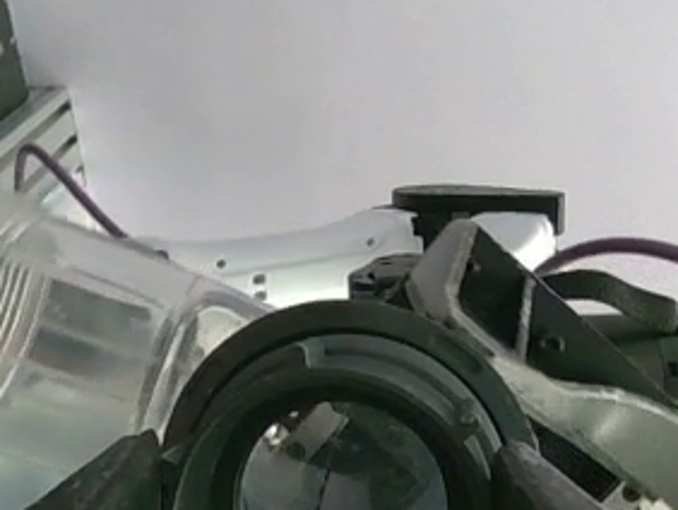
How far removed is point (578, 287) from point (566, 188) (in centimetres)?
48.8

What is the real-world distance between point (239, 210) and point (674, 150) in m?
0.38

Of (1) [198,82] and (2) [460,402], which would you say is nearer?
(2) [460,402]

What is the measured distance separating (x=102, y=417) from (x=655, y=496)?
0.477ft

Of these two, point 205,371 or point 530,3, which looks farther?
point 530,3

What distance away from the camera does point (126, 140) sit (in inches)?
32.86

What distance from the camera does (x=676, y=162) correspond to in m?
0.81

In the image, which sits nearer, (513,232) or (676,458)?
(676,458)

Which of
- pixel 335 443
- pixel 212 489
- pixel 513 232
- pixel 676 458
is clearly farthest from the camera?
pixel 513 232

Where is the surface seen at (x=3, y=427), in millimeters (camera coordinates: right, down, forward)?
(-65, 33, 178)

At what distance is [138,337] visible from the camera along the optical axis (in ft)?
0.60

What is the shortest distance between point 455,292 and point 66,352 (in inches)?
3.14

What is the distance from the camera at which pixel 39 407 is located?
0.582ft

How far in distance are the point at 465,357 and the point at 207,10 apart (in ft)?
2.17

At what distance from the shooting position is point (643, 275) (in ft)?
2.80

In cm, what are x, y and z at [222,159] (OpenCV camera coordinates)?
(-10.3, -8.3, 83.6)

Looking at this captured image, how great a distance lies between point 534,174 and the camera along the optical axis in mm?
819

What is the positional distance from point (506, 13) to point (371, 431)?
2.115 feet

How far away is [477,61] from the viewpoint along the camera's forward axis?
77.9 centimetres

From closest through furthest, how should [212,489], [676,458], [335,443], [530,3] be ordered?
[212,489] < [335,443] < [676,458] < [530,3]

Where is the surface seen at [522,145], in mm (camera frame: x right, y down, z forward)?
(157, -92, 809)

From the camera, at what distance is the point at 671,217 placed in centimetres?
82.7

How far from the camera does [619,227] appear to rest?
0.84 meters
